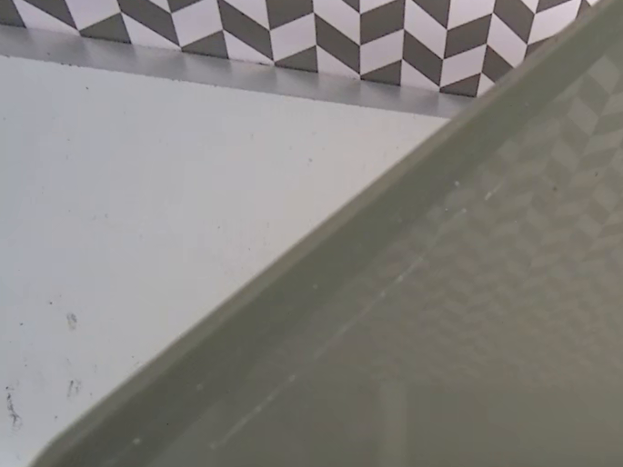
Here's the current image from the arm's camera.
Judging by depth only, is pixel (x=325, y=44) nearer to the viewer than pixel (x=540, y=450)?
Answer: No
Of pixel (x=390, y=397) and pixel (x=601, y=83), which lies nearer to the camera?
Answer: Pixel (x=390, y=397)
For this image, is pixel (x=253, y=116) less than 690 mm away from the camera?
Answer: Yes
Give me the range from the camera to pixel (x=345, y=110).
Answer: 413 mm
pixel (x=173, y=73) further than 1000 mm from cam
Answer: No
